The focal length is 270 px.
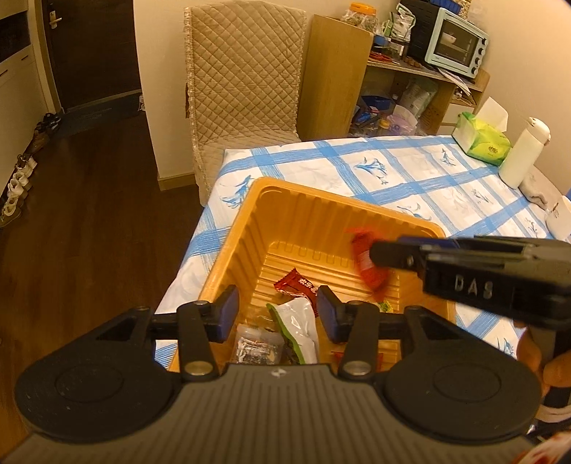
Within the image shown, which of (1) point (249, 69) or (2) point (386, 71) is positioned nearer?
(1) point (249, 69)

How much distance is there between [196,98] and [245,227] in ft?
2.597

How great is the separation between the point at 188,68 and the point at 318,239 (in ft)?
2.557

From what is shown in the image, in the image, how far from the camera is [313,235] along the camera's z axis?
293 mm

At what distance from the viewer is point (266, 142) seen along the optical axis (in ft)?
3.273

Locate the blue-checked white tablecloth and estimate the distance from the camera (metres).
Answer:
(411, 169), 0.443 metres

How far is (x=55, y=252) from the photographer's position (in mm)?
1011

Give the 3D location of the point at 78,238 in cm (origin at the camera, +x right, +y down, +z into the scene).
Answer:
(-106.6, 4.2, 109.3)

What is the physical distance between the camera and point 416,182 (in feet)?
1.374

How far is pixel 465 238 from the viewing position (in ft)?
0.542

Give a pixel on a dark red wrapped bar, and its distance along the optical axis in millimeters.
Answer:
(295,283), 258 millimeters

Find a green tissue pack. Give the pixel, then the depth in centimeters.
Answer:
[482,139], 48.7 centimeters

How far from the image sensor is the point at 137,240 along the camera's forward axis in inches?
45.31

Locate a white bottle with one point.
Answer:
(522,151)

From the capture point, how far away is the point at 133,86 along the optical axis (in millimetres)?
1996

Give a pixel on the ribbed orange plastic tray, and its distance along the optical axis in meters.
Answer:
[234,245], 0.220 meters

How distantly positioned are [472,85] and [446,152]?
99.4 centimetres

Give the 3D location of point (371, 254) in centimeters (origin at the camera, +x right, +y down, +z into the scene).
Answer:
(6.2, 1.6, 18.6)

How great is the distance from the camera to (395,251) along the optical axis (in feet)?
0.547

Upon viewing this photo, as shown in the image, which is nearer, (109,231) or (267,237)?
(267,237)

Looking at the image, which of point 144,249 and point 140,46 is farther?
point 144,249

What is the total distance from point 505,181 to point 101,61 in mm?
2923
